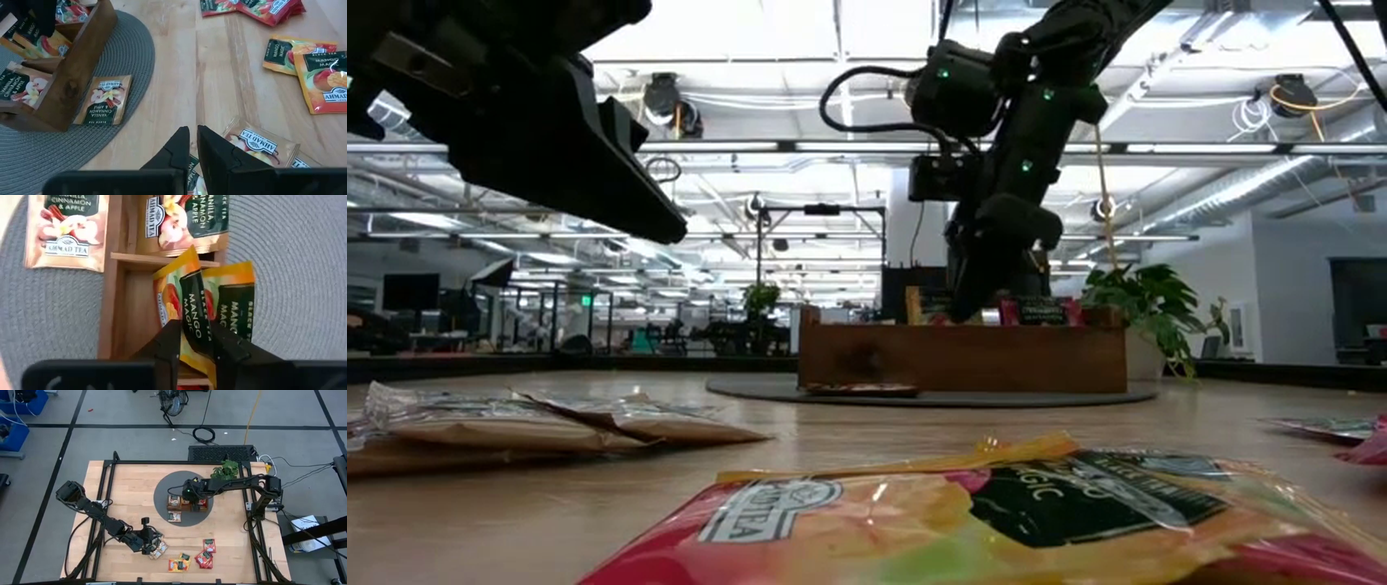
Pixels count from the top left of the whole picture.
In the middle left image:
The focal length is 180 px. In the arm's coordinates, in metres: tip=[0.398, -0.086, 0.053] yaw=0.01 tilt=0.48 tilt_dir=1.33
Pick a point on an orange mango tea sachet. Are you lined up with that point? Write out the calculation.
Orange mango tea sachet: at (184, 312)
Going straight down, the gripper lands at: (191, 323)
Gap right in the picture ~ -0.007 m
Gap up in the picture ~ 0.007 m
Picture right, in the arm's axes = (cos(yaw), sin(yaw)) = (cos(0.01), sin(0.01)) = (1.000, 0.010)
Picture up, in the arm's axes = (-sin(yaw), cos(yaw)) = (-0.010, 1.000)
Move = gap right * picture right + gap up * picture up = -0.007 * (1.000, 0.010) + 0.007 * (-0.010, 1.000) = (-0.007, 0.007) m
Goal = tip + move = (0.398, -0.086) + (-0.007, 0.007) = (0.391, -0.079) m
Distance to move = sqrt((-0.007)**2 + 0.007**2) = 0.010 m
Lined up (within 0.02 m)? 0.010 < 0.02, so yes
